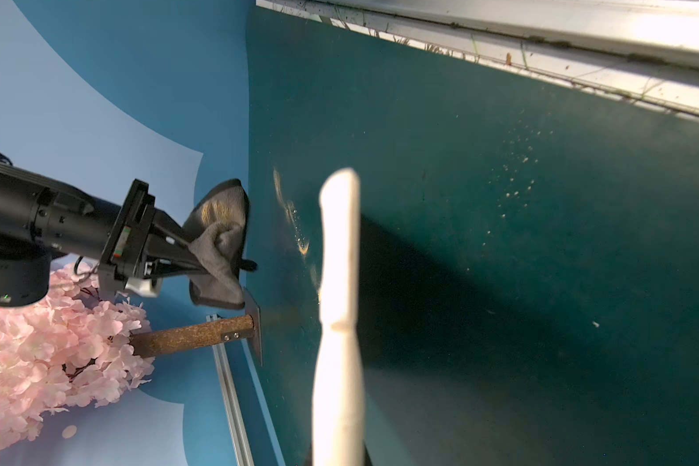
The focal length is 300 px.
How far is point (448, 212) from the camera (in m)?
0.181
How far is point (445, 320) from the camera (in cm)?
19.5
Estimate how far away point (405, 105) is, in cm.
20.1
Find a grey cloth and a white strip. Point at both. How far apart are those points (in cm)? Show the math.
Grey cloth: at (215, 225), depth ≈ 31.8 cm
White strip: at (627, 78), depth ≈ 10.6 cm
Difference in the image plane ≈ 23.4 cm
Depth difference = 31.8 - 10.6 = 21.2 cm
Distance = √(difference in the image plane² + depth difference²) = √(23.4² + 21.2²) = 31.6 cm
